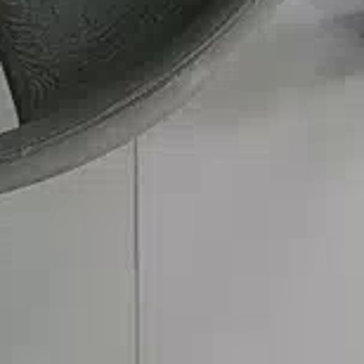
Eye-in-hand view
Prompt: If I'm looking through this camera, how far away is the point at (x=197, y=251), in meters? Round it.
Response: Looks like 0.39 meters.

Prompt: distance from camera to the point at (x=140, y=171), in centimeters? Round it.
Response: The point at (x=140, y=171) sits about 38 centimeters away.

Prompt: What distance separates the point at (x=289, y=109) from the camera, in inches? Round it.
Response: Somewhere near 15 inches.

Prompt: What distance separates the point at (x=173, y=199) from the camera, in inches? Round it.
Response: It's 15 inches away.

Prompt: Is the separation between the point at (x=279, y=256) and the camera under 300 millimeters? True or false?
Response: false

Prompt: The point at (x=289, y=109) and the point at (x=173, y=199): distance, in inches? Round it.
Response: roughly 4 inches

